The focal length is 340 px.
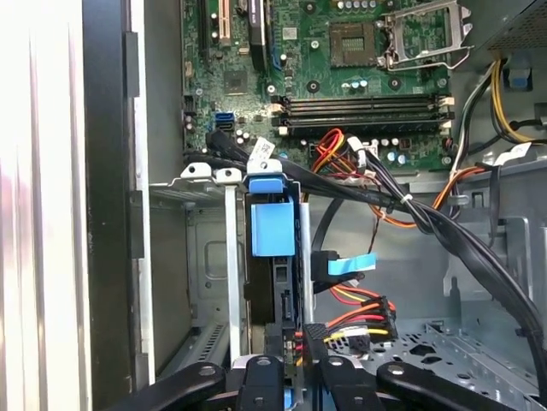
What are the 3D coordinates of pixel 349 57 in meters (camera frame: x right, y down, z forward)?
(0.072, -0.139, 0.310)

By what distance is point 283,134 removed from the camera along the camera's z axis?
29.1 cm

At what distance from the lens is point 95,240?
0.15 m

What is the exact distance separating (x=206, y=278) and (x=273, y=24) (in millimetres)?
245

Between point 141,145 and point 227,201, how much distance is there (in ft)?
0.16

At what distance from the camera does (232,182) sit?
0.557ft

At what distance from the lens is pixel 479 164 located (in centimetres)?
28.1

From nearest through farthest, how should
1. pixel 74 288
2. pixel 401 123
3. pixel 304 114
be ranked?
pixel 401 123
pixel 304 114
pixel 74 288

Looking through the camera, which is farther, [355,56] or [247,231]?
[355,56]

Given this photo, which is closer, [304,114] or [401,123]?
[401,123]

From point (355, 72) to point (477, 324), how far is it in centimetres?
24.5

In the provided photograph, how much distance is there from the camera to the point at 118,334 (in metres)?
0.15

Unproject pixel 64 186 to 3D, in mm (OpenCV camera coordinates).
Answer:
(-204, -23, 331)

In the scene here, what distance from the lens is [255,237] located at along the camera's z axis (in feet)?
0.55

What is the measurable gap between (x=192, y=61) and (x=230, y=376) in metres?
0.29

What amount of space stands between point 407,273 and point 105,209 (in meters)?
0.27

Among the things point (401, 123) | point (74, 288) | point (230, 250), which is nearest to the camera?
point (230, 250)

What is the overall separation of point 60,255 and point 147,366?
22.8 centimetres

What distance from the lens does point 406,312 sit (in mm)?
322

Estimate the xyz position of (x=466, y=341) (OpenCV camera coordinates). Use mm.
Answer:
(166, 112, 286)

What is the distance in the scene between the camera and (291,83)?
0.31 m

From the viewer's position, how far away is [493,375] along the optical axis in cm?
21.2

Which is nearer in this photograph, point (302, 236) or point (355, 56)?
point (302, 236)
